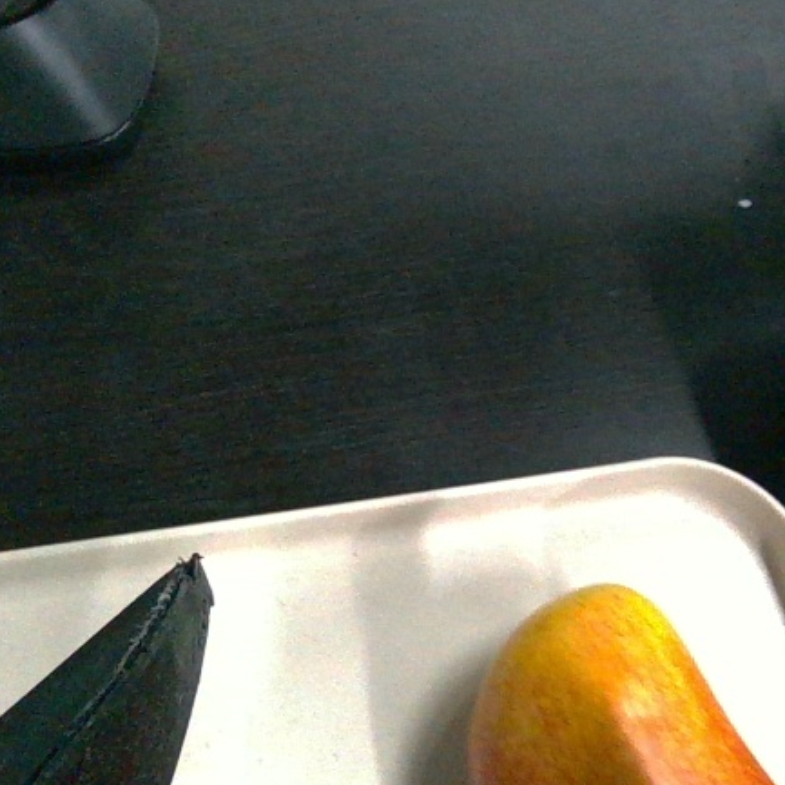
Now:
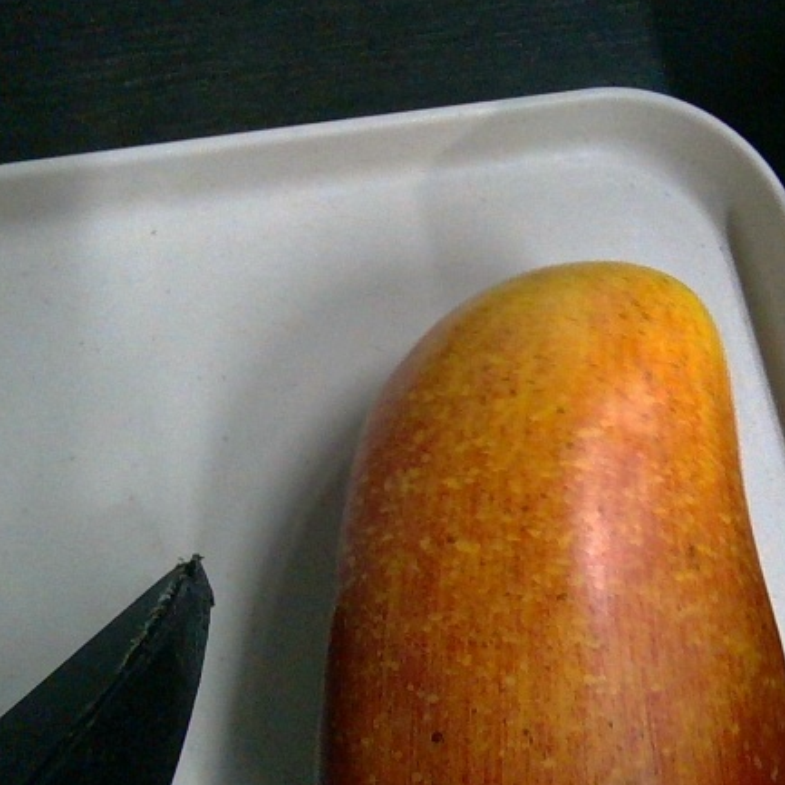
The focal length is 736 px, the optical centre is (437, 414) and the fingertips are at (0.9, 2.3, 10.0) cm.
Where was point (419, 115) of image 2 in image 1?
[517, 482]
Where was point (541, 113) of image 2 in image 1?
[614, 475]
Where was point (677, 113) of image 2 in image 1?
[711, 472]
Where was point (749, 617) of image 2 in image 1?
out of view
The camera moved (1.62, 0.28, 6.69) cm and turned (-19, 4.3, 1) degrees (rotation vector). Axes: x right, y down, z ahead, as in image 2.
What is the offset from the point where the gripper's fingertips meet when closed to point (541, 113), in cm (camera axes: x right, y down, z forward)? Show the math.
Match in image 1: (614, 475)
Lens distortion: small
Corrected for the turn = (614, 475) rotated by (19, -4.3, -1) degrees = (559, 225)
Disparity in y = 225 − 113 = 112 px
Pixels from centre = 225 − 414 = -189 px
Depth = (focal length × move down − pixels from centre × move ahead) / disparity = (736 × 0.28 − (-189) × 6.69) / 112 = (206.08 − (-1264.41)) / 112 = 1470.49 / 112 = 13.1 cm
Right of the camera = (x − centre x) × depth / focal length = (541 − 437) × 13.1 / 736 = 1.9 cm
Down from the camera = (y − centre y) × depth / focal length = (113 − 414) × 13.1 / 736 = -5.4 cm
From the fingertips = (right, down, depth) − fingertips = (1.9, -5.4, 13.1) − (0.9, 2.3, 10.0) = (1.0, -7.7, 3.1) cm
If I closed now, would that point be between the fingertips? no
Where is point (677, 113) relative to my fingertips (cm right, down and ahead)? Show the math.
Match in image 1: (711, 472)
Lens distortion: small
Corrected for the turn = (711, 472) rotated by (19, -4.3, -1) degrees = (655, 221)
Disparity in y = 221 − 113 = 108 px
Pixels from centre = 221 − 414 = -193 px
Depth = (focal length × move down − pixels from centre × move ahead) / disparity = (736 × 0.28 − (-193) × 6.69) / 108 = (206.08 − (-1291.17)) / 108 = 1497.25 / 108 = 13.9 cm
Right of the camera = (x − centre x) × depth / focal length = (677 − 437) × 13.9 / 736 = 4.5 cm
Down from the camera = (y − centre y) × depth / focal length = (113 − 414) × 13.9 / 736 = -5.7 cm
From the fingertips = (right, down, depth) − fingertips = (4.5, -5.7, 13.9) − (0.9, 2.3, 10.0) = (3.6, -8.0, 3.9) cm
If I closed now, would that point be between the fingertips? no
